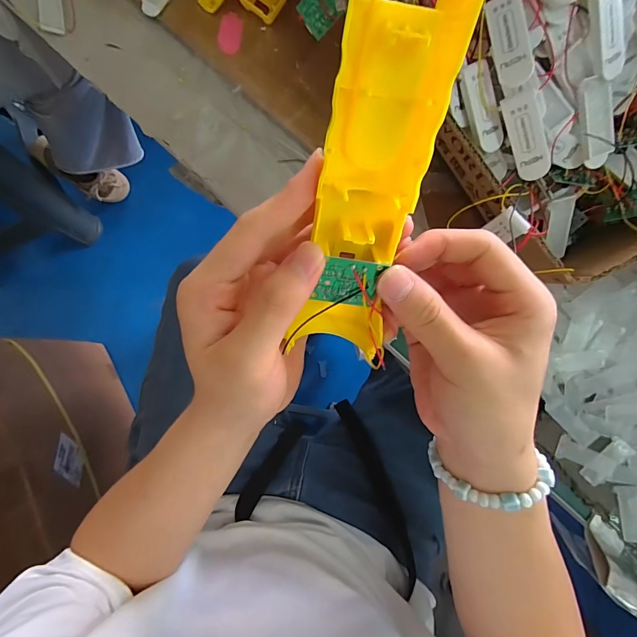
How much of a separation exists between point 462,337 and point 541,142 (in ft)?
0.571

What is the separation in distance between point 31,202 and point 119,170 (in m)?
0.238

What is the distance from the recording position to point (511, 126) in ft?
0.819

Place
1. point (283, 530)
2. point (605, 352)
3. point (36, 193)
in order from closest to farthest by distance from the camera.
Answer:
point (605, 352) → point (283, 530) → point (36, 193)

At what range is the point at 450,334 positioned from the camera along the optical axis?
6.53 inches

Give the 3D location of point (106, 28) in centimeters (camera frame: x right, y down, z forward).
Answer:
(-21.9, -29.7, 36.0)

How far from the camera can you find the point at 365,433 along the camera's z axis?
512 mm

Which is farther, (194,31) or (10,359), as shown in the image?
(10,359)

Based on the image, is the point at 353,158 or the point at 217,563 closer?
the point at 353,158

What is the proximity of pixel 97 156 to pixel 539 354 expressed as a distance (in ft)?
3.360

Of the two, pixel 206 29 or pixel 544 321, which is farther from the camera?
pixel 206 29

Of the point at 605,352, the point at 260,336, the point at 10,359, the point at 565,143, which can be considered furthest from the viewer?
the point at 10,359

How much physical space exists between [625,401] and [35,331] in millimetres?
1422

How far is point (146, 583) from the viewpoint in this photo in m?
0.270

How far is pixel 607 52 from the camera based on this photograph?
0.237 meters

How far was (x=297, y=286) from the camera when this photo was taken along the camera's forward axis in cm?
15.4

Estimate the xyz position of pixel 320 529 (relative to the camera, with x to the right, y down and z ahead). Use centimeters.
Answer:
(0.1, 21.9, 37.7)

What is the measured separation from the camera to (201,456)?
0.696 feet

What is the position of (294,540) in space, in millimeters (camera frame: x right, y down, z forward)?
(-25, 220, 359)

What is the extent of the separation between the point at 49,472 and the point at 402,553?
536 mm

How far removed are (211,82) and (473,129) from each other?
25.7 cm

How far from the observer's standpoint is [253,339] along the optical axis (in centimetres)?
15.2

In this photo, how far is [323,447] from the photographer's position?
48.1 centimetres
